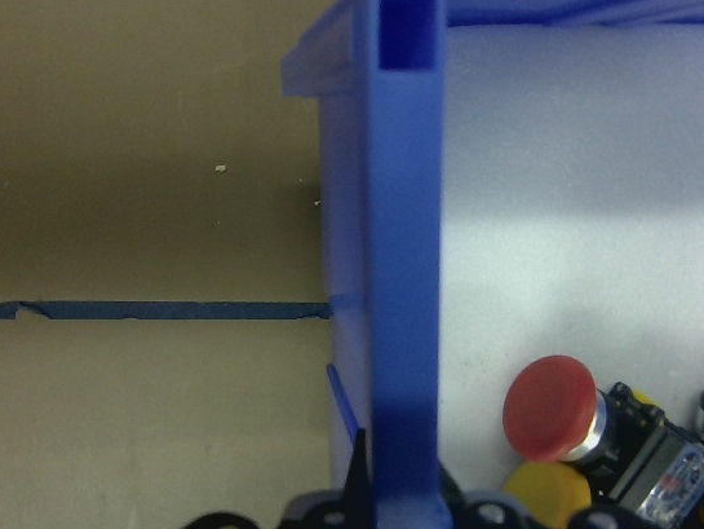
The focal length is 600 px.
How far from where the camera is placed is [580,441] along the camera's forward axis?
0.265 m

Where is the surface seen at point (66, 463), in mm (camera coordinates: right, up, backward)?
(-155, -108, -326)

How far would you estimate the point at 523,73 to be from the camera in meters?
0.260

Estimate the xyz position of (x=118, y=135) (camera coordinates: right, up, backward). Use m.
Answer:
(-0.112, 0.062, -0.284)

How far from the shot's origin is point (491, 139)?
26.6cm

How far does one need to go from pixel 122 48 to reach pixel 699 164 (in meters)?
0.280

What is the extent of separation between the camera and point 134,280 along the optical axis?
30.5 cm

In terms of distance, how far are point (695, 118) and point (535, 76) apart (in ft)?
0.276

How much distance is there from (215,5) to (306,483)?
264 mm

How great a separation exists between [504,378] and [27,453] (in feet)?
0.835

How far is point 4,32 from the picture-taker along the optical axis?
264 mm

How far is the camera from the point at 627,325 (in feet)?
1.004

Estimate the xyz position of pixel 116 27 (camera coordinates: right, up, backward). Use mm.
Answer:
(-108, 109, -271)

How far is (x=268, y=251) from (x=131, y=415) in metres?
0.117

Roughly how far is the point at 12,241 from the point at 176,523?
0.183 meters

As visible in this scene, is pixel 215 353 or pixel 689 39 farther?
pixel 215 353

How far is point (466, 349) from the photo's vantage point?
11.55 inches

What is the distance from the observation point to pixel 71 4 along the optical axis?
0.870 ft

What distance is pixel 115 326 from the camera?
310mm
